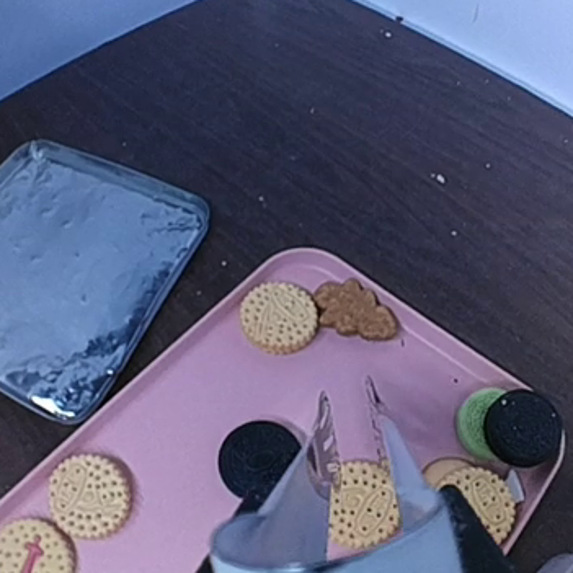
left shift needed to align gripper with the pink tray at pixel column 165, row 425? Yep.
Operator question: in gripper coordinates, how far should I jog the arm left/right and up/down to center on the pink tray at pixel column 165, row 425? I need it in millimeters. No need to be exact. Left: 104 millimetres; down: 137 millimetres.
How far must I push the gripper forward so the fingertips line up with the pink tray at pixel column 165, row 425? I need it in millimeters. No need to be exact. 151 millimetres.
